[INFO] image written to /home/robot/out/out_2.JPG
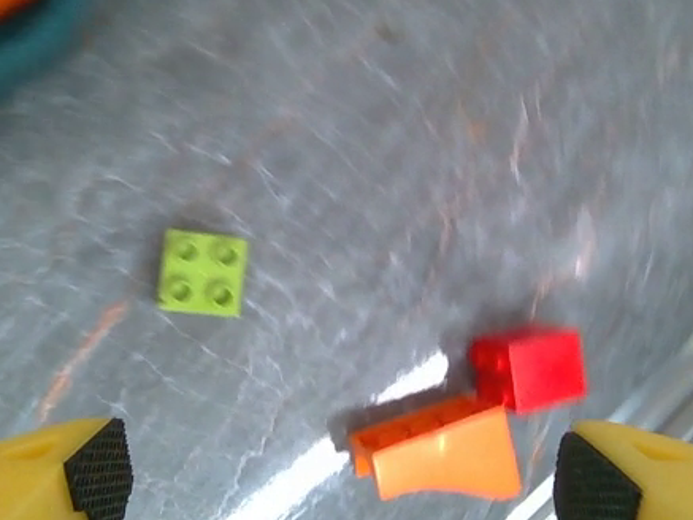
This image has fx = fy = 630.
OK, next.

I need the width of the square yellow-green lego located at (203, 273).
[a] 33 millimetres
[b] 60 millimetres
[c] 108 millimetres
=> [a] 33 millimetres
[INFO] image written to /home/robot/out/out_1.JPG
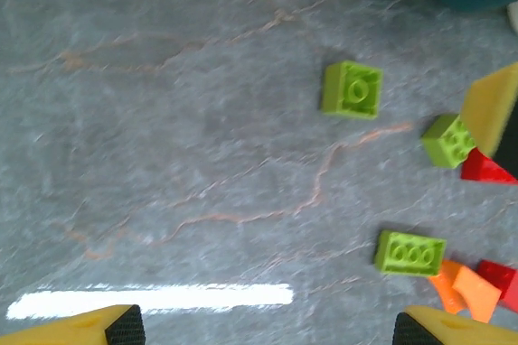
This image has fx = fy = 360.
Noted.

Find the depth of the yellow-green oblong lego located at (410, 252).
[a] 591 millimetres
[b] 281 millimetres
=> [b] 281 millimetres
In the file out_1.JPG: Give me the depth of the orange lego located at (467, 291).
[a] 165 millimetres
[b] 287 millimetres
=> [b] 287 millimetres
